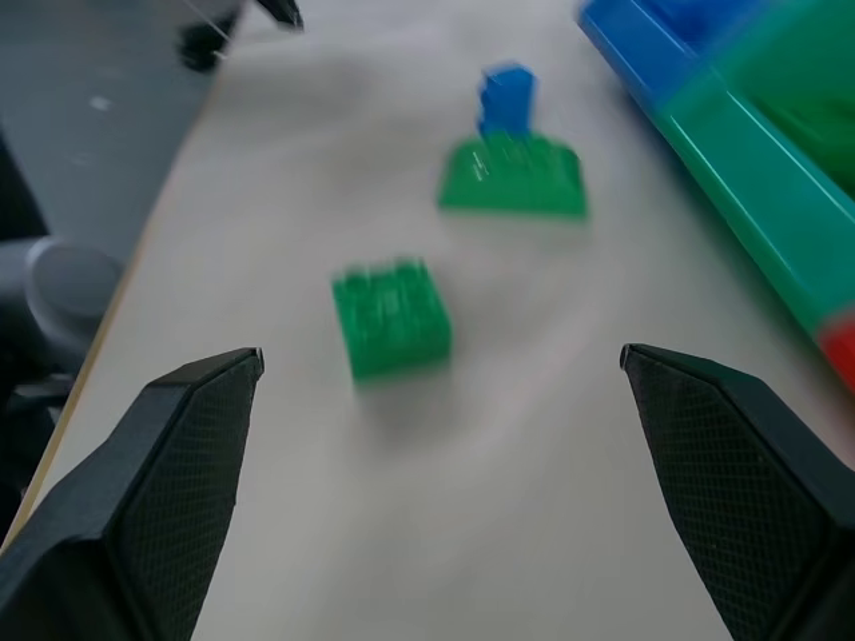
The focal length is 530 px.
Comparing how far the small blue block located at (509, 86) and the green brick located at (396, 327) are from the camera, the farther is the small blue block.
Side to side, the width of the green brick located at (396, 327) is about 31 mm.
